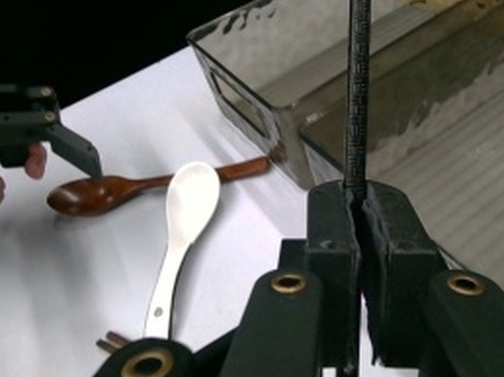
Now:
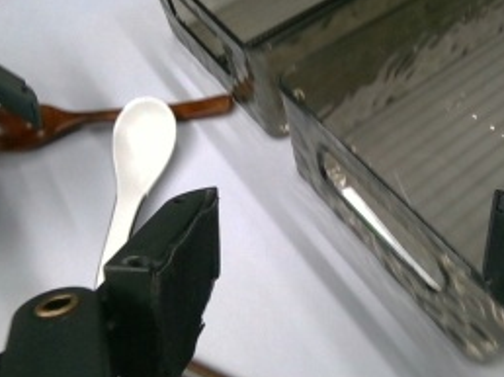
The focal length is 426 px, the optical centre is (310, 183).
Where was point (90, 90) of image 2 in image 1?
[152, 162]
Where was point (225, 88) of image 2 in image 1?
[263, 152]
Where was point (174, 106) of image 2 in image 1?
[219, 169]
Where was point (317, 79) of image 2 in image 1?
[335, 129]
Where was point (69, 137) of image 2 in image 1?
[133, 201]
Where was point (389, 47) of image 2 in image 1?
[401, 100]
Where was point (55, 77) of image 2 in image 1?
[125, 154]
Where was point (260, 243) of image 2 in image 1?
hidden
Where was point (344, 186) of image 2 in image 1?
hidden
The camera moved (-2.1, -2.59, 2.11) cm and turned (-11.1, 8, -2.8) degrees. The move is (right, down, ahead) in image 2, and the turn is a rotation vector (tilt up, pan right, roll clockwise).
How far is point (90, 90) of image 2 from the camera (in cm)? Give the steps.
Same point in image 1: (152, 162)
Lens distortion: small
With the camera's turn undone = (152, 162) rotated by (11.1, -8, 2.8) degrees = (77, 63)
Shift in y = 63 − 90 = -27 px
Pixels from centre = 63 − 183 = -120 px
Depth = (focal length × move down − pixels from centre × move ahead) ÷ shift = (426 × (-2.59) − (-120) × 2.11) ÷ (-27) = (-1103.34 − (-253.2)) ÷ (-27) = -850.14 ÷ (-27) = 31.5 cm
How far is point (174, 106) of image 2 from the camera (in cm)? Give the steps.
Same point in image 1: (219, 169)
Lens distortion: small
With the camera's turn undone = (219, 169) rotated by (11.1, -8, 2.8) degrees = (154, 76)
Shift in y = 76 − 106 = -30 px
Pixels from centre = 76 − 183 = -107 px
Depth = (focal length × move down − pixels from centre × move ahead) ÷ shift = (426 × (-2.59) − (-107) × 2.11) ÷ (-30) = (-1103.34 − (-225.77)) ÷ (-30) = -877.57 ÷ (-30) = 29.3 cm
